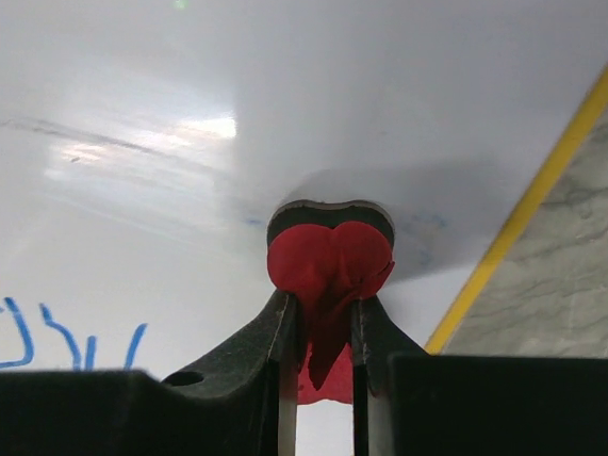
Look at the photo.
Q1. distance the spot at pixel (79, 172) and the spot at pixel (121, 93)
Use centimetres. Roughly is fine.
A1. 3 cm

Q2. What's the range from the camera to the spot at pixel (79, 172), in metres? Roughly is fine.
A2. 0.13 m

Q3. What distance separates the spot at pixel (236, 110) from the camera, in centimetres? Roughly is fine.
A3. 12 cm

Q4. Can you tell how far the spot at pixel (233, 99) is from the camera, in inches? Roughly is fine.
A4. 5 in

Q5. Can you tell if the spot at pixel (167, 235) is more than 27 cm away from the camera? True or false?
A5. false

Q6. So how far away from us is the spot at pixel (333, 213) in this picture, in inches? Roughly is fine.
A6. 5 in

